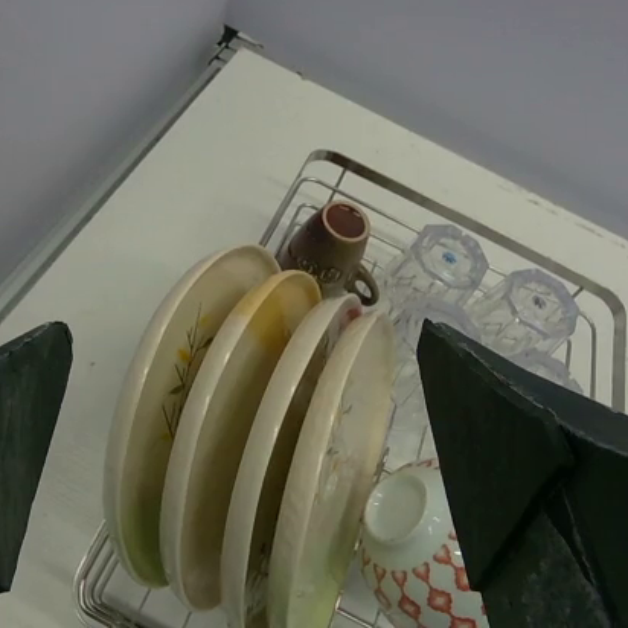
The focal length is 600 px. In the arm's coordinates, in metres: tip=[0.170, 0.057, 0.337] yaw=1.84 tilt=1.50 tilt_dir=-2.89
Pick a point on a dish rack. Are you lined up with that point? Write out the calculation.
Dish rack: pixel (112, 601)
Spot straight below the gripper: (167, 528)
Offset right in the image: about -0.018 m
Offset up in the image: about -0.010 m
Image right, in the arm's axes = (cos(yaw), sin(yaw)) = (cos(1.84), sin(1.84)) = (-0.266, 0.964)
Image up, in the arm's axes = (-sin(yaw), cos(yaw)) = (-0.964, -0.266)
Move = offset right * image right + offset up * image up = -0.018 * (-0.266, 0.964) + (-0.010) * (-0.964, -0.266) = (0.014, -0.015) m
Target = tip + move = (0.170, 0.057) + (0.014, -0.015) = (0.184, 0.042) m
Distance to move = sqrt(0.014^2 + (-0.015)^2) = 0.021 m
Lined up (within 0.02 m)? 0.021 >= 0.02, so no
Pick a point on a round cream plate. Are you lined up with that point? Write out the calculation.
Round cream plate: pixel (253, 512)
Spot straight below the gripper: (167, 528)
Offset right in the image: about 0.035 m
Offset up in the image: about 0.004 m
Image right, in the arm's axes = (cos(yaw), sin(yaw)) = (cos(1.84), sin(1.84)) = (-0.266, 0.964)
Image up, in the arm's axes = (-sin(yaw), cos(yaw)) = (-0.964, -0.266)
Move = offset right * image right + offset up * image up = 0.035 * (-0.266, 0.964) + 0.004 * (-0.964, -0.266) = (-0.013, 0.033) m
Target = tip + move = (0.170, 0.057) + (-0.013, 0.033) = (0.157, 0.090) m
Distance to move = sqrt((-0.013)^2 + 0.033^2) = 0.035 m
Lined up (within 0.02 m)? 0.035 >= 0.02, so no
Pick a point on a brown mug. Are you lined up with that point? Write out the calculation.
Brown mug: pixel (328, 247)
Spot straight below the gripper: (167, 528)
Offset right in the image: about 0.111 m
Offset up in the image: about 0.229 m
Image right, in the arm's axes = (cos(yaw), sin(yaw)) = (cos(1.84), sin(1.84)) = (-0.266, 0.964)
Image up, in the arm's axes = (-sin(yaw), cos(yaw)) = (-0.964, -0.266)
Move = offset right * image right + offset up * image up = 0.111 * (-0.266, 0.964) + 0.229 * (-0.964, -0.266) = (-0.250, 0.046) m
Target = tip + move = (0.170, 0.057) + (-0.250, 0.046) = (-0.080, 0.103) m
Distance to move = sqrt((-0.250)^2 + 0.046^2) = 0.254 m
Lined up (within 0.02 m)? 0.254 >= 0.02, so no
